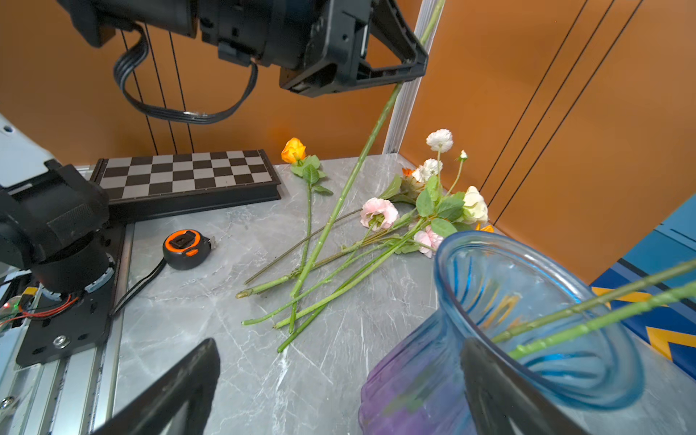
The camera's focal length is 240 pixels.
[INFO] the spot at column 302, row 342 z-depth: 0.316 m
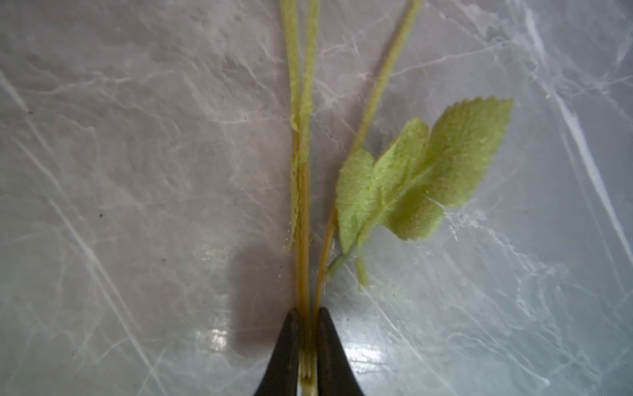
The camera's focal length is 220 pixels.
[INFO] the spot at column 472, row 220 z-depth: 0.101 m
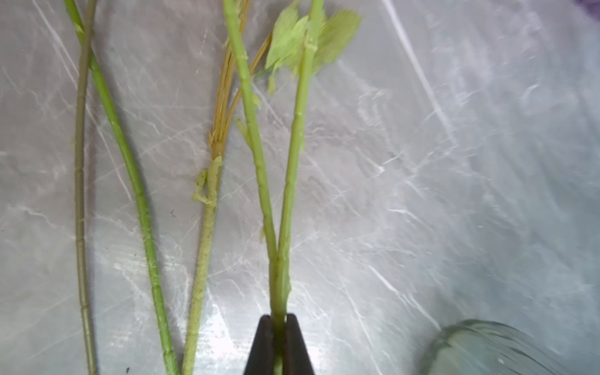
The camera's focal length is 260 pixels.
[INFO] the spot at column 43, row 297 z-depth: 0.133 m
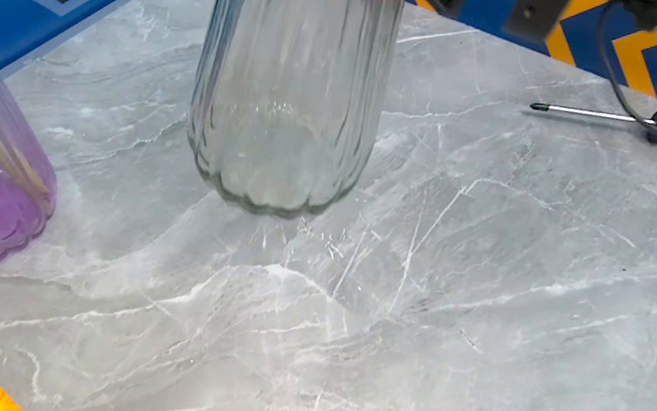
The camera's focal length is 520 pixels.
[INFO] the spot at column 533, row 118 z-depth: 0.527 m
